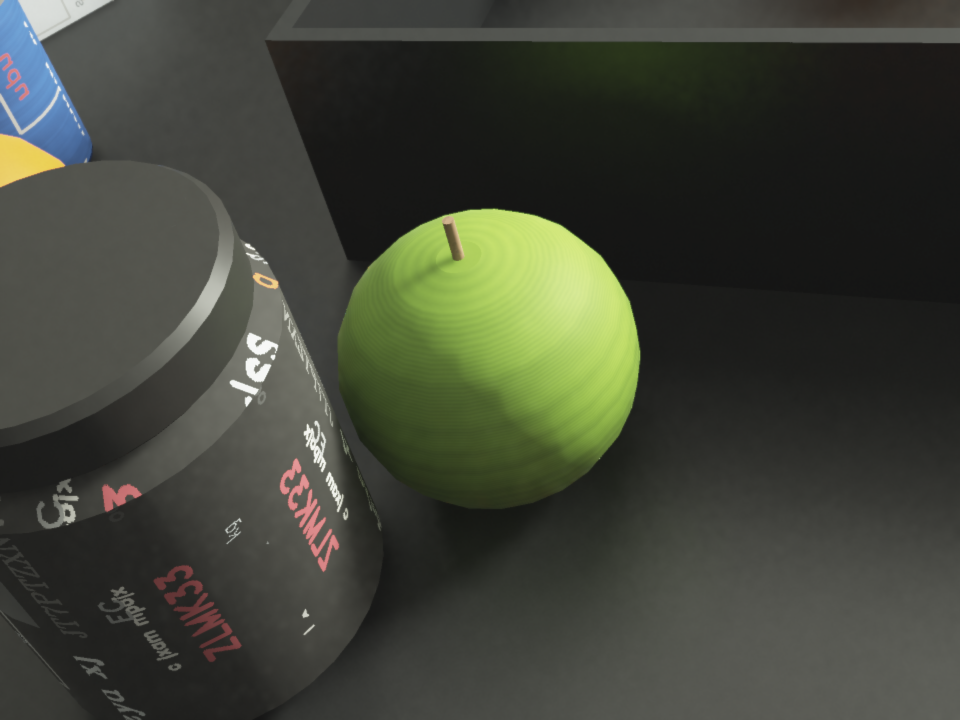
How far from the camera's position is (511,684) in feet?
0.870

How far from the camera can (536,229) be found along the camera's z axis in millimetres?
273

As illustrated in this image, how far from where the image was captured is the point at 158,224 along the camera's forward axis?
0.231m

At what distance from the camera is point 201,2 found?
495mm

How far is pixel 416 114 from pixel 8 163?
107 mm

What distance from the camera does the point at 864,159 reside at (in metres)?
0.288

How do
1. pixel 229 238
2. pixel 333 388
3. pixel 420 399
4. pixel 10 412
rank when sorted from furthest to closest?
pixel 333 388 → pixel 420 399 → pixel 229 238 → pixel 10 412

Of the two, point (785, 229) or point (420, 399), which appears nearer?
point (420, 399)

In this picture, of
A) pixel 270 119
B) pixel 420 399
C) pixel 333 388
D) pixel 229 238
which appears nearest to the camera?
pixel 229 238

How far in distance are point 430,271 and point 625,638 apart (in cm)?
8.7

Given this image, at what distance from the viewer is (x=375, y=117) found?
32.5 centimetres

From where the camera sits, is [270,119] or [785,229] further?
[270,119]

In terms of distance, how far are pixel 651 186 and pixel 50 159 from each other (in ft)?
0.534

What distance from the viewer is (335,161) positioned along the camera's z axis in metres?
0.341

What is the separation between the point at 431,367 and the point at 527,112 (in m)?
0.084

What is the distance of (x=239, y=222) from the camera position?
39.3cm

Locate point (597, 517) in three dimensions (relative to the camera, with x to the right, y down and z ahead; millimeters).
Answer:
(27, 36, 290)

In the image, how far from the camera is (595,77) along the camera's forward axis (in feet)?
0.965

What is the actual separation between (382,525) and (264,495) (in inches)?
2.76

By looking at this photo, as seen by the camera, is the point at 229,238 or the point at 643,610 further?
the point at 643,610

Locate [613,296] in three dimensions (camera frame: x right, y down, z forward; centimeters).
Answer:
(2.8, -1.4, 27.1)

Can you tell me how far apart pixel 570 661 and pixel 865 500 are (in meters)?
0.074

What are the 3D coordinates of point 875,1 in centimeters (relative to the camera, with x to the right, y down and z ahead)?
(12.4, -11.3, 39.9)
